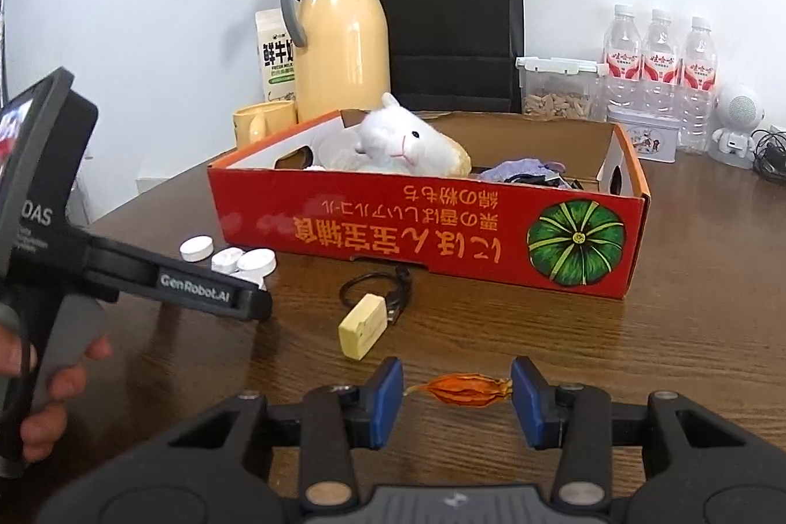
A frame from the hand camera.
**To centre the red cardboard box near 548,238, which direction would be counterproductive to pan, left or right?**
left

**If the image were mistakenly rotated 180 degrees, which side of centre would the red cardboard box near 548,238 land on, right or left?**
left

